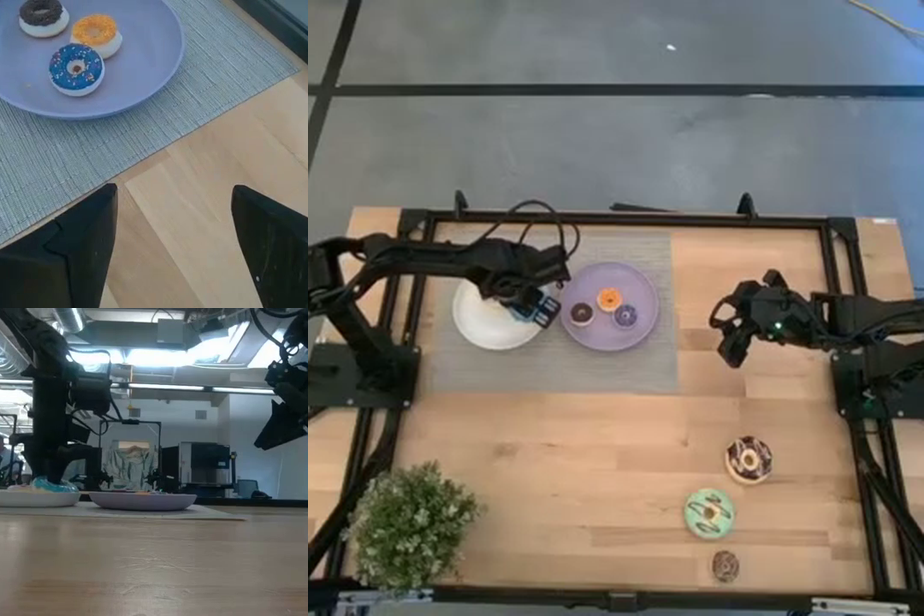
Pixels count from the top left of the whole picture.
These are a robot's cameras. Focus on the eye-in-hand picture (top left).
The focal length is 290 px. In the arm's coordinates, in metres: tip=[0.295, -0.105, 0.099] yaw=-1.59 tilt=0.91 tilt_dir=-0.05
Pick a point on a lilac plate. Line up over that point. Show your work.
Lilac plate: pixel (150, 50)
Going straight down, the gripper lands at: (157, 263)
Error right in the picture ≈ -0.007 m
Error up in the picture ≈ 0.206 m
Picture right, in the arm's axes = (cos(yaw), sin(yaw)) = (cos(-1.59), sin(-1.59)) = (-0.019, -1.000)
Picture up, in the arm's axes = (-sin(yaw), cos(yaw)) = (1.000, -0.019)
Move = error right × picture right + error up × picture up = -0.007 × (-0.019, -1.000) + 0.206 × (1.000, -0.019) = (0.206, 0.003) m
Target = tip + move = (0.295, -0.105) + (0.206, 0.003) = (0.501, -0.102) m
Distance to move = √(0.206² + 0.003²) = 0.206 m
Already lined up (within 0.02 m)? 0.206 ≥ 0.02, so no
